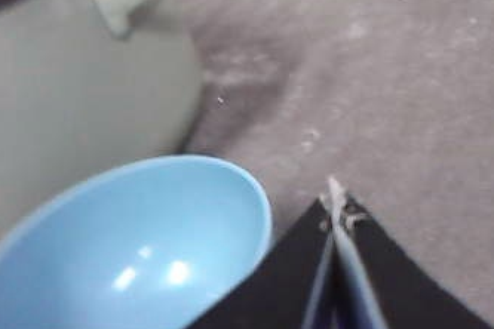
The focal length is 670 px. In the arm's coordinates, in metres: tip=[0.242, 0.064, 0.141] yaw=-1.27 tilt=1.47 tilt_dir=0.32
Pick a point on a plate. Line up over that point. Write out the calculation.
Plate: pixel (117, 249)
Spot straight below the gripper: below the image
Error right in the image ≈ -0.121 m
Error up in the image ≈ 0.129 m
Image right, in the arm's axes = (cos(yaw), sin(yaw)) = (cos(-1.27), sin(-1.27)) = (0.296, -0.955)
Image up, in the arm's axes = (-sin(yaw), cos(yaw)) = (0.955, 0.296)
Move = error right × image right + error up × image up = -0.121 × (0.296, -0.955) + 0.129 × (0.955, 0.296) = (0.087, 0.154) m
Goal = tip + move = (0.242, 0.064) + (0.087, 0.154) = (0.329, 0.218) m
Distance to move = √(0.087² + 0.154²) = 0.177 m
Already lined up (within 0.02 m)? 0.177 ≥ 0.02, so no
